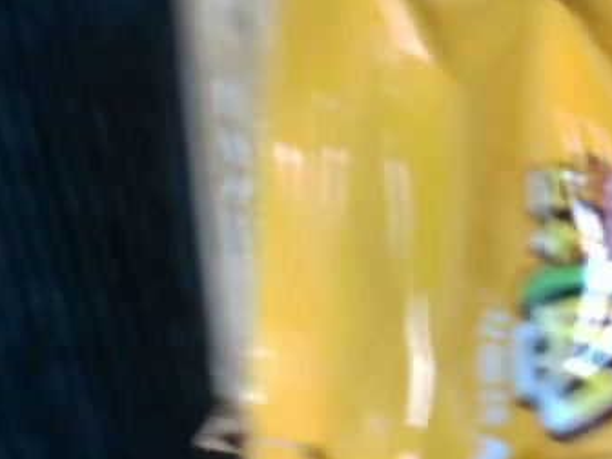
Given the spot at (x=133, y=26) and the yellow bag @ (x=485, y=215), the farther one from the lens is the spot at (x=133, y=26).
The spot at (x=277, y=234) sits 18.6 cm from the camera.
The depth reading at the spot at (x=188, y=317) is 23.6 cm.
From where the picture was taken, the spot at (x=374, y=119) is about 17.8 cm away.
